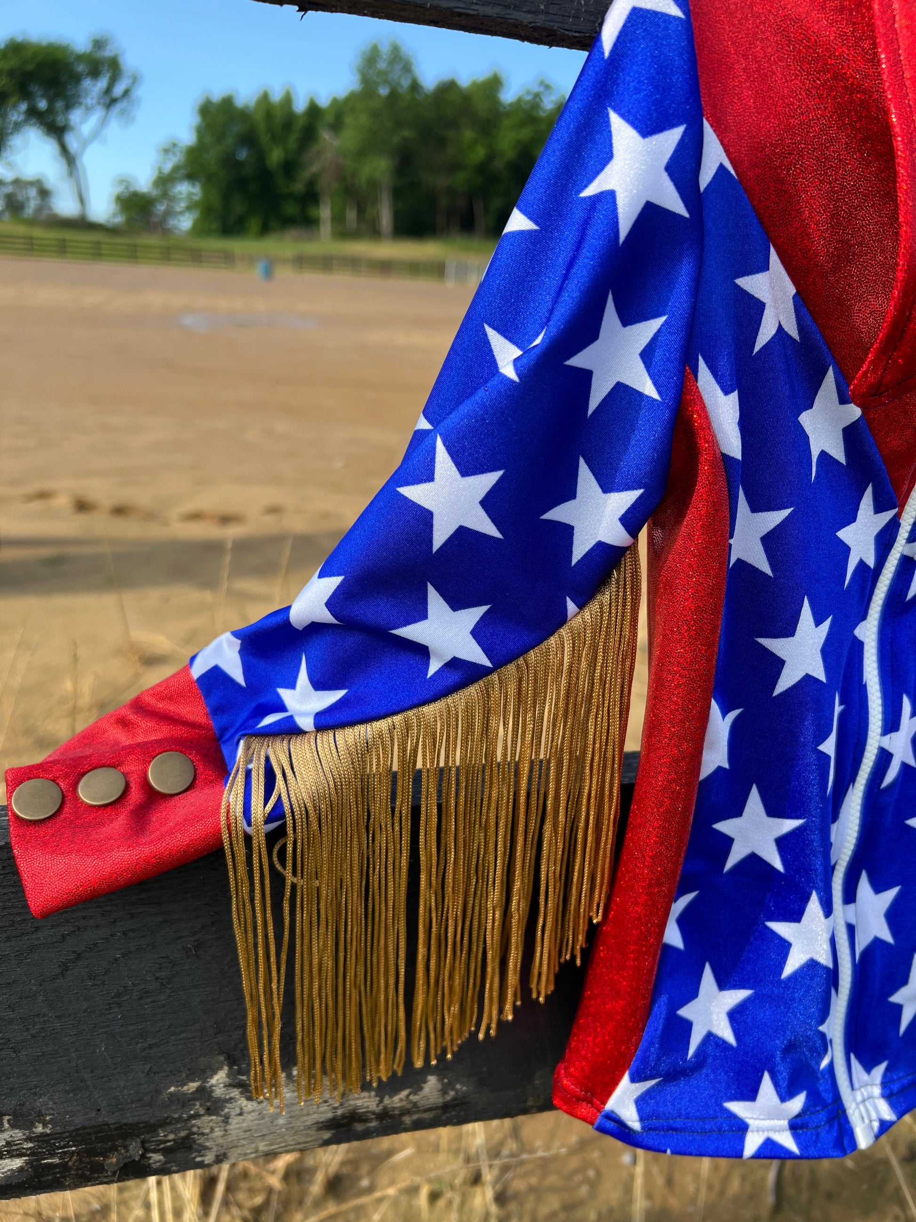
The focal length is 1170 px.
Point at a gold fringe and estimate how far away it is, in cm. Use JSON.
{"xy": [471, 857], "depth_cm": 53.9}
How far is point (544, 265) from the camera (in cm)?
48.6
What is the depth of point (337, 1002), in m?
0.548
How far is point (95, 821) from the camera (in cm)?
50.8
